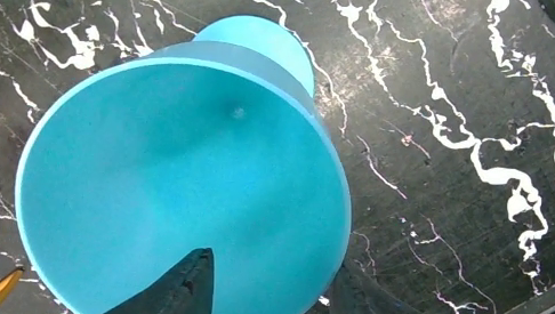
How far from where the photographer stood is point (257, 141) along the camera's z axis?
172 mm

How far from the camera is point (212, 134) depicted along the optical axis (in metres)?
0.173

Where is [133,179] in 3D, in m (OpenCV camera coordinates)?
(-0.045, 0.007, 0.153)

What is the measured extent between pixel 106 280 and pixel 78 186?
27mm

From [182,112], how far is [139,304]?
0.081 m

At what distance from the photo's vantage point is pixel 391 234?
32.2 cm

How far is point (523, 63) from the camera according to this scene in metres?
0.286

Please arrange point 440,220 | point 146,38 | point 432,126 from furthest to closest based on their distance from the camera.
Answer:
point 440,220 → point 432,126 → point 146,38

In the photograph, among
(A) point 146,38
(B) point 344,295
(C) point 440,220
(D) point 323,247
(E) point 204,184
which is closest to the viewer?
(B) point 344,295

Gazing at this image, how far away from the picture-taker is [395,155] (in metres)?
0.302

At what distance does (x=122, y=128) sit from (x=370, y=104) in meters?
0.175

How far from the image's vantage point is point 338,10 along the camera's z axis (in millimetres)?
270

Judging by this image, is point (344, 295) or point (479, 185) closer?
point (344, 295)

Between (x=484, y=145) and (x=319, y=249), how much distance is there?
19.8cm

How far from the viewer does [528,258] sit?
336 mm

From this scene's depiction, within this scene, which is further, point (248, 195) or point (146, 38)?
point (146, 38)

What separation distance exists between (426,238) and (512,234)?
59mm

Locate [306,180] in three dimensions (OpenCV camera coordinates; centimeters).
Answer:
(0.9, 0.8, 15.8)

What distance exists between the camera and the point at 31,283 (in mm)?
321

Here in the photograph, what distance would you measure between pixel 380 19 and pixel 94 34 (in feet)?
0.502

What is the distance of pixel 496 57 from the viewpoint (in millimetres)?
284

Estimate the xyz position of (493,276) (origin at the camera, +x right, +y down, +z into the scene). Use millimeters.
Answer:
(152, 84, 340)

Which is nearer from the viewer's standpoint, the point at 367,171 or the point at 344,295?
the point at 344,295
